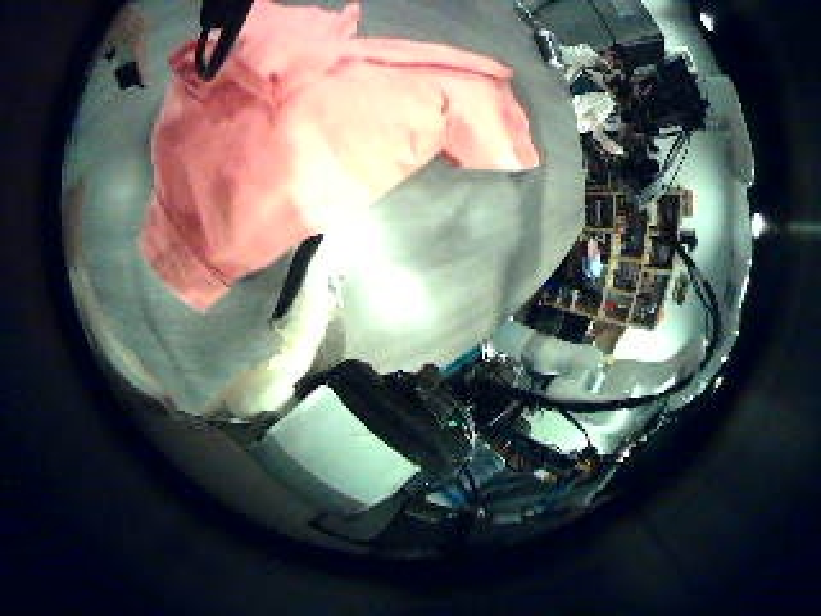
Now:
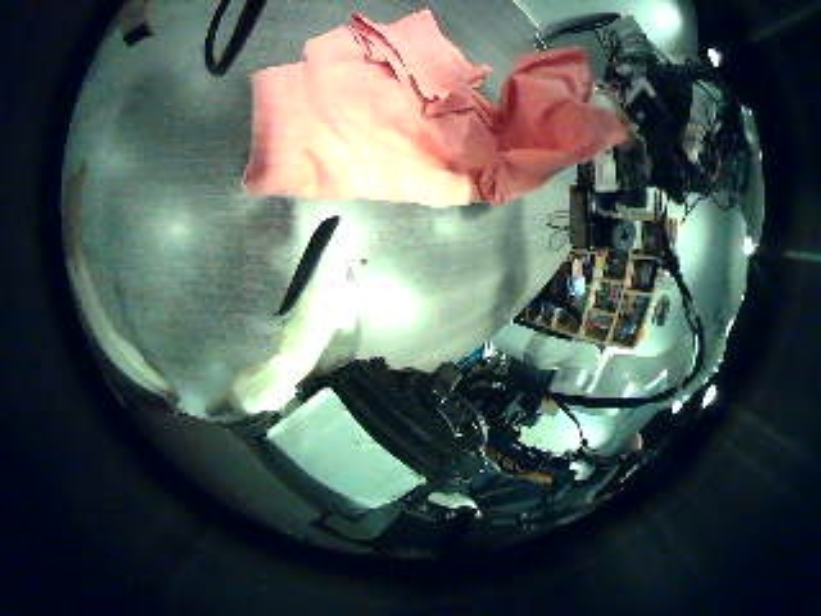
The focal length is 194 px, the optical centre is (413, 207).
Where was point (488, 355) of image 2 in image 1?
[487, 355]
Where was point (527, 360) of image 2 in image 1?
[524, 363]
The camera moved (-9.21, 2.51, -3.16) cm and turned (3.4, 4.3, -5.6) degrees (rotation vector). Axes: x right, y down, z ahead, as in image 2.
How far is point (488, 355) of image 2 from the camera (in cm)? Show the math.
Same point in image 1: (487, 355)
Lens distortion: too large to triangulate
Depth ≈ 48.1 cm
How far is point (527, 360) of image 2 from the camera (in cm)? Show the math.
Same point in image 1: (524, 363)
Lens distortion: too large to triangulate
Depth ≈ 37.7 cm
